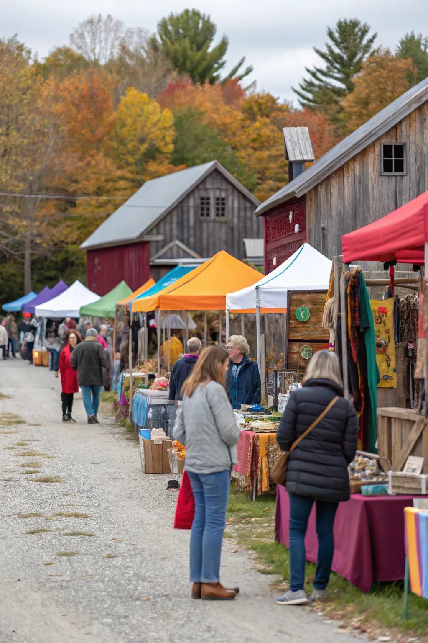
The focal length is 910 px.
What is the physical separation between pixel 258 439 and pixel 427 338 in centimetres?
348

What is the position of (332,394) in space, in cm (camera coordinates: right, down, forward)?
(79, 49, 612)

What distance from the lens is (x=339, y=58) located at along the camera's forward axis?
6019cm

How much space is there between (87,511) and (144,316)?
14.5 metres

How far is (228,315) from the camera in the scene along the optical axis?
558 inches

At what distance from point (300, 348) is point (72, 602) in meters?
5.98

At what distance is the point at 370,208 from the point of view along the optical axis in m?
19.5

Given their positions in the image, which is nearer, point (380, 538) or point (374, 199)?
point (380, 538)

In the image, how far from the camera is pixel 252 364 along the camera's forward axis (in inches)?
448

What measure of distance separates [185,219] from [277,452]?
2997 centimetres

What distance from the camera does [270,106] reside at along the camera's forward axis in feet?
168

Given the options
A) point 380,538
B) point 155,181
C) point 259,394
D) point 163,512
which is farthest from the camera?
point 155,181

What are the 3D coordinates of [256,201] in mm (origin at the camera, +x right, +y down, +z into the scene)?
(1865, -5230, 39719)

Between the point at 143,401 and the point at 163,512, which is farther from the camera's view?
the point at 143,401

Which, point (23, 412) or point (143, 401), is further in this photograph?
point (23, 412)

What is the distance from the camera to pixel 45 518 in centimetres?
931

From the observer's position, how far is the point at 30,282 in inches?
2109

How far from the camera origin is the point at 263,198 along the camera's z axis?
164 feet

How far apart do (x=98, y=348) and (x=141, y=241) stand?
22115 mm

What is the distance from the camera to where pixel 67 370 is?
1734 centimetres

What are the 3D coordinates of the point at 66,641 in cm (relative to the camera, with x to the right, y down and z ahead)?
(-90, 194, 555)

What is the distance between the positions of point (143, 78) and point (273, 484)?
2214 inches

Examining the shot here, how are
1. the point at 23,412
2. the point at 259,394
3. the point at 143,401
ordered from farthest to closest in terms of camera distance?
the point at 23,412 > the point at 143,401 > the point at 259,394
